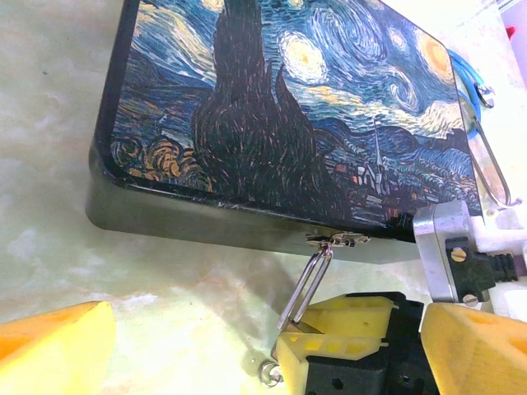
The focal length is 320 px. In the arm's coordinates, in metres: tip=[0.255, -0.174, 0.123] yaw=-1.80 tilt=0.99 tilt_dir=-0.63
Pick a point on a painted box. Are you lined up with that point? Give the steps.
Painted box: at (272, 107)
Where the gripper would land if lowered vertically: (167, 307)
Error right in the picture ≈ 0.014 m
Error up in the picture ≈ 0.088 m
Picture right, in the arm's axes = (cos(yaw), sin(yaw)) = (cos(-1.80), sin(-1.80)) = (-0.227, -0.974)
Picture up, in the arm's axes = (-sin(yaw), cos(yaw)) = (0.974, -0.227)
Move = error right × picture right + error up × picture up = 0.014 × (-0.227, -0.974) + 0.088 × (0.974, -0.227) = (0.083, -0.034) m
Target = tip + move = (0.255, -0.174) + (0.083, -0.034) = (0.338, -0.208) m
Length of the move = √(0.083² + (-0.034)²) = 0.090 m
Lined up (within 0.02 m)? 0.090 ≥ 0.02, so no
